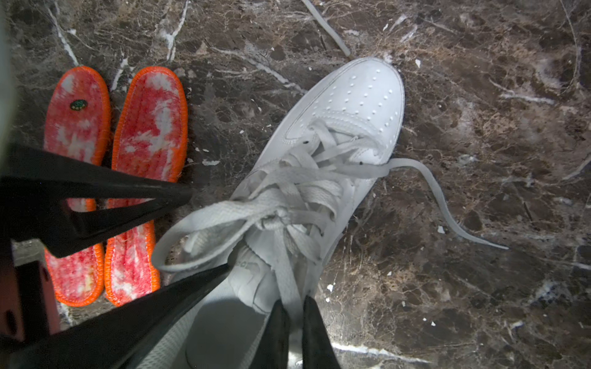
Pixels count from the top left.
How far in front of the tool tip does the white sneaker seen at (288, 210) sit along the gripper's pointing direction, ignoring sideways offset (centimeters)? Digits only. 1.7
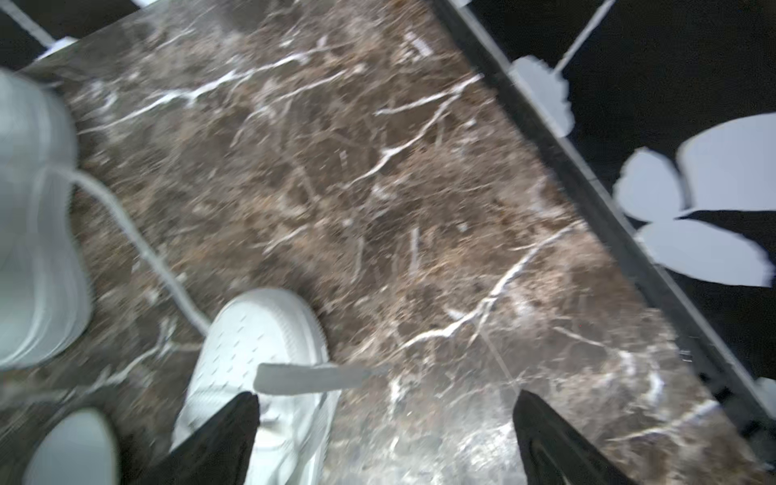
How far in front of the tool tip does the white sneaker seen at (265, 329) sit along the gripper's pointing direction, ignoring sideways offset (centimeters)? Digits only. 8.7
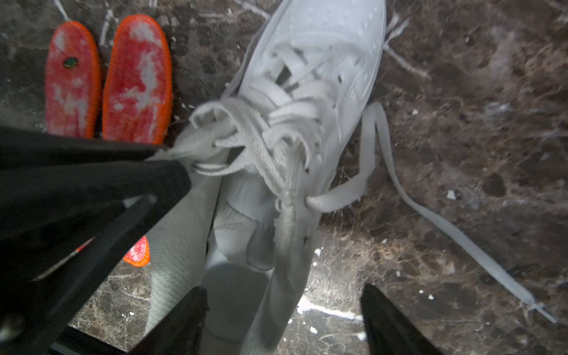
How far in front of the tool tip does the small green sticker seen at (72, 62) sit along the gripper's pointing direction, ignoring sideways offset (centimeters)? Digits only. 17.9
